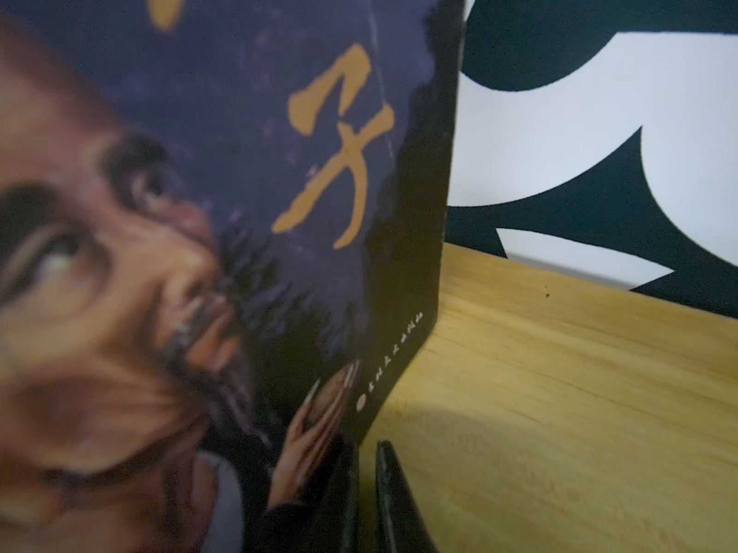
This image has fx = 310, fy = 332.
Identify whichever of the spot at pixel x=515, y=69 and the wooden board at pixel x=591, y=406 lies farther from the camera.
The spot at pixel x=515, y=69

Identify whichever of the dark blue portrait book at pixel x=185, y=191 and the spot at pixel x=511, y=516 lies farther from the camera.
The spot at pixel x=511, y=516

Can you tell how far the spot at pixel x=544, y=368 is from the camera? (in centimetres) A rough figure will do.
12 centimetres

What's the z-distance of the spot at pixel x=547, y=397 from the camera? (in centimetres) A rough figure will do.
11 centimetres

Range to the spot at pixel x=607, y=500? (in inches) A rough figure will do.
4 inches

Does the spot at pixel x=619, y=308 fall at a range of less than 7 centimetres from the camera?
No

